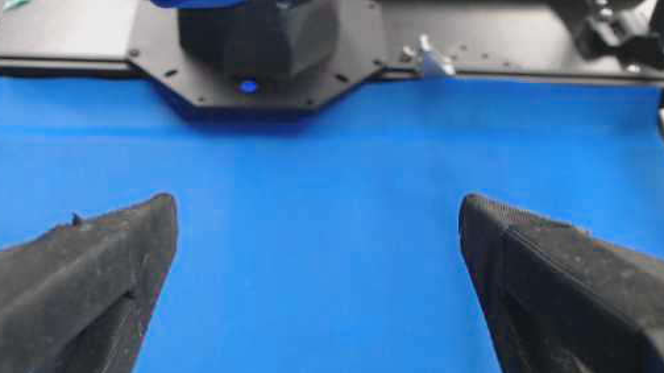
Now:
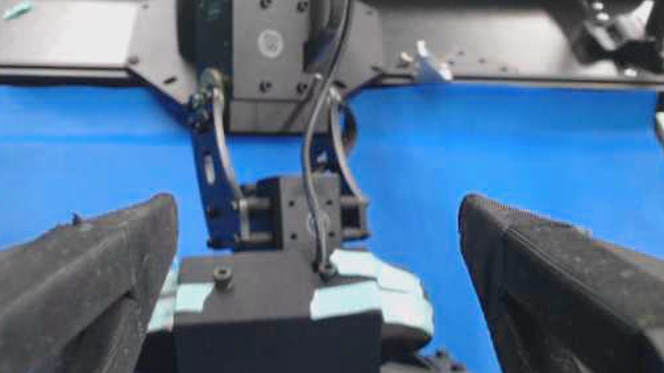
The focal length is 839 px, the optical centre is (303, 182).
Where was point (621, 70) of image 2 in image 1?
[624, 66]
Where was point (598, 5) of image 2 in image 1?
[602, 1]
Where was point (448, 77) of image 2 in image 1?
[451, 71]
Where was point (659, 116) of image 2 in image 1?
[662, 113]
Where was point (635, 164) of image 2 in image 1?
[638, 160]
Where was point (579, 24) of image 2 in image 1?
[582, 19]
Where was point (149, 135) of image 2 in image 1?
[149, 129]
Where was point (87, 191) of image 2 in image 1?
[87, 184]
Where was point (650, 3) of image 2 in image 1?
out of view
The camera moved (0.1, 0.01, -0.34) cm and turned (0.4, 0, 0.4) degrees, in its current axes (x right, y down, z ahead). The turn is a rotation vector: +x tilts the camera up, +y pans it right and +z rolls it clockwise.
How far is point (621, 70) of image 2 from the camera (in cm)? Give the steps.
Match in image 1: (624, 66)
Lens distortion: small
Corrected for the turn = (624, 66) rotated by (-0.4, 0, -0.4) degrees = (623, 70)
Shift in x = 623 − 621 = 2 px, too small to triangulate
Estimated depth ≈ 70.4 cm
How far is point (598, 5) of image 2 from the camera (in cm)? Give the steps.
Match in image 1: (602, 1)
Lens distortion: small
Corrected for the turn = (602, 1) rotated by (-0.4, 0, -0.4) degrees = (600, 5)
Shift in x = 600 − 598 = 2 px, too small to triangulate
Estimated depth ≈ 77.1 cm
